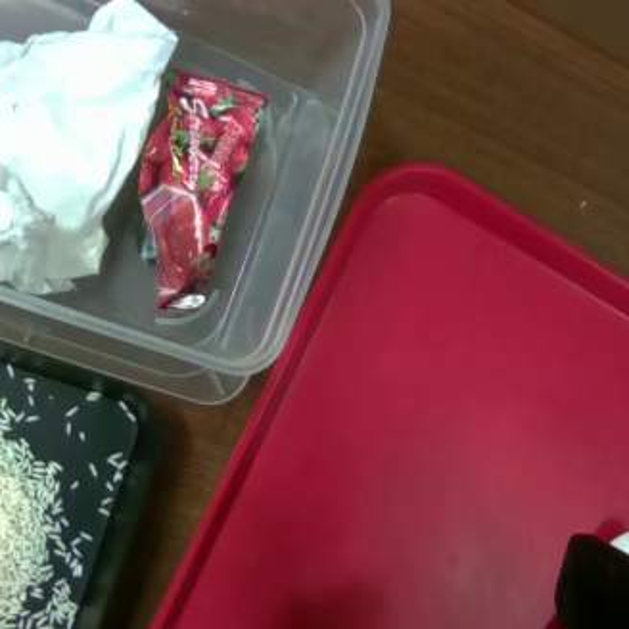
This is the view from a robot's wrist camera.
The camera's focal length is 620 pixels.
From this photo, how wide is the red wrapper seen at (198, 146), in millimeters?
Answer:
about 47 millimeters
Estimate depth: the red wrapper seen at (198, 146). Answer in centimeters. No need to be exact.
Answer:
about 32 centimeters
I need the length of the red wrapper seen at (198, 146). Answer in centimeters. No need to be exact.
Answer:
about 11 centimeters
